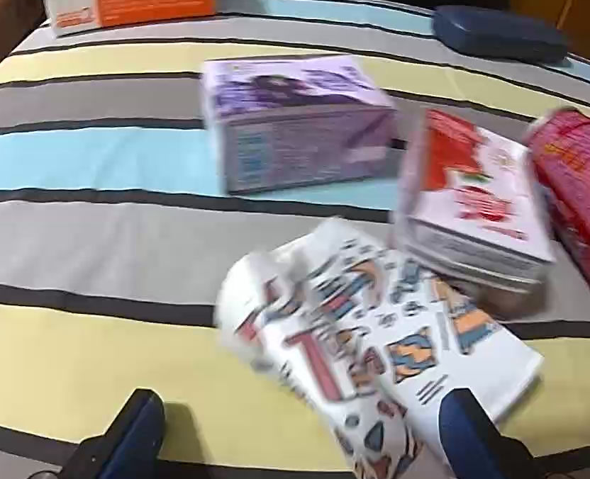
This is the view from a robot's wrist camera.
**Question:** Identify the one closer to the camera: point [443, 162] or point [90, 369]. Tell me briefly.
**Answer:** Point [90, 369], by the look of it.

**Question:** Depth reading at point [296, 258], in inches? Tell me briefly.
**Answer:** Its depth is about 5.3 inches.

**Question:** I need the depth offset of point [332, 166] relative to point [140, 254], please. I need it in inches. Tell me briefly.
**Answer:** It's 1.0 inches deeper.

